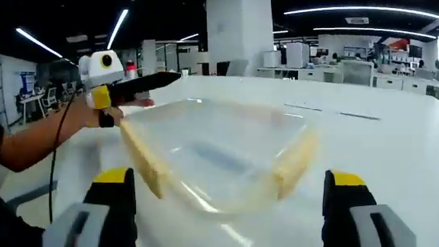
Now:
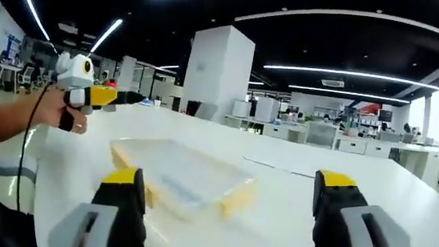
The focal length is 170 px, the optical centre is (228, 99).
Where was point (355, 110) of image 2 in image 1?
[384, 46]
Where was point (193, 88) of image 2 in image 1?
[218, 50]
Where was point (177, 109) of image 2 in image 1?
[207, 73]
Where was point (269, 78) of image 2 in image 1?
[292, 24]
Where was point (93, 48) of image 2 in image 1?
[108, 45]
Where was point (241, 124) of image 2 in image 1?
[275, 74]
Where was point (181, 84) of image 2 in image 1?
[205, 49]
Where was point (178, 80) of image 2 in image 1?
[201, 47]
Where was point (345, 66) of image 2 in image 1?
[367, 2]
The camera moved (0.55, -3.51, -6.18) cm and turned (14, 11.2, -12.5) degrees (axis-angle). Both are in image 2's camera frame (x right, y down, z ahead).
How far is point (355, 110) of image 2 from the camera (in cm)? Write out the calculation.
Same point in image 1: (384, 46)
Lens distortion: too large to triangulate
Depth ~ 475.3 cm
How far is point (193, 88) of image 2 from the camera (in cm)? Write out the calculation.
Same point in image 1: (218, 50)
Lens distortion: small
Corrected for the turn = (218, 50) rotated by (-14, -11.2, 12.5) degrees = (191, 87)
Shift in x = 191 - 193 = -2 px, too small to triangulate
Depth ~ 359.7 cm
